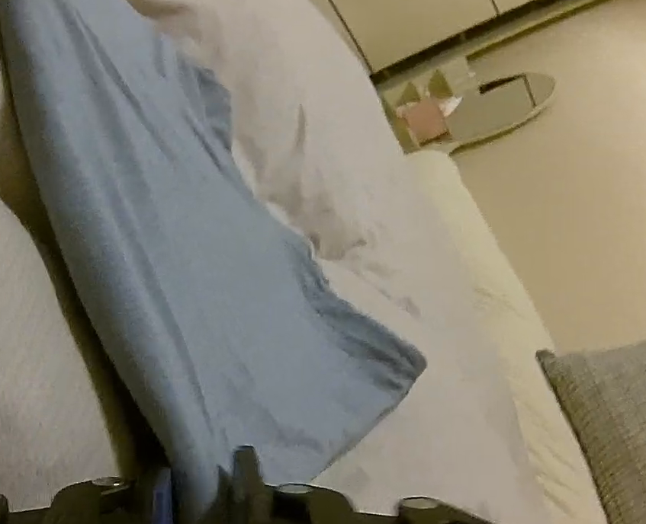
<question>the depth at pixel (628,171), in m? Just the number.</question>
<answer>1.41</answer>
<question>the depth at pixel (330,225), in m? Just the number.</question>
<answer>0.50</answer>
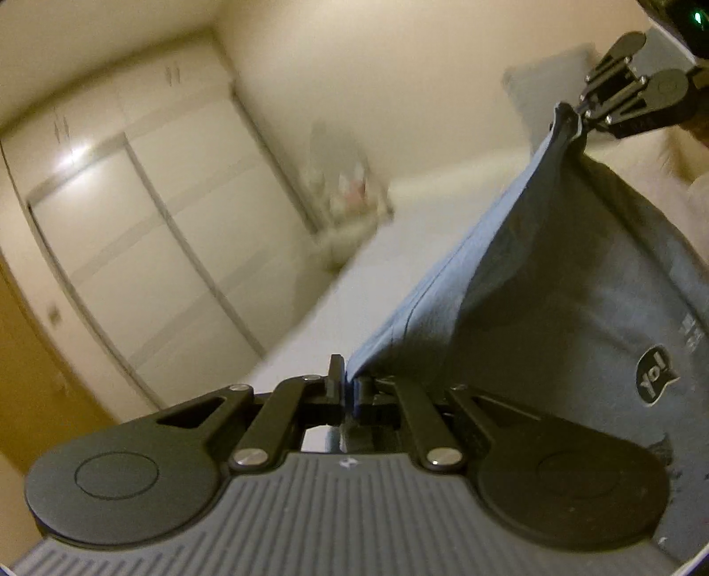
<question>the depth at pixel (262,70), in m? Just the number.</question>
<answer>1.92</answer>
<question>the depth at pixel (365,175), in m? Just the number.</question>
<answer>1.97</answer>
